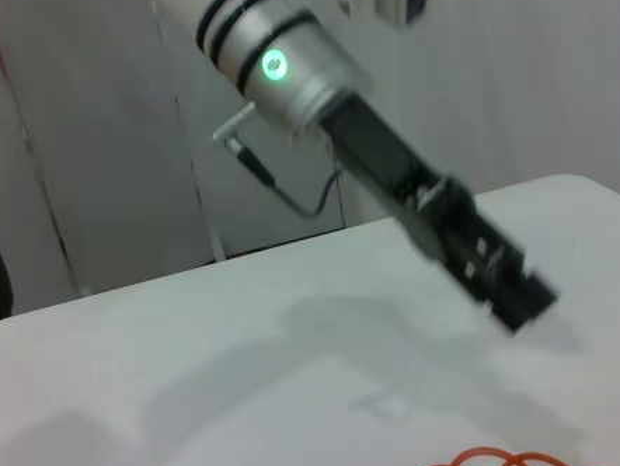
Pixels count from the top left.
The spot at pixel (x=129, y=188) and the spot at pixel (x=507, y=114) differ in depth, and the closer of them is the spot at pixel (x=507, y=114).
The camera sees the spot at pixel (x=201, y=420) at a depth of 58.2 cm.
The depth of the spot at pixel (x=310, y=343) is 65.3 cm.
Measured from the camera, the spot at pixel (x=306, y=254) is 79.4 cm away.
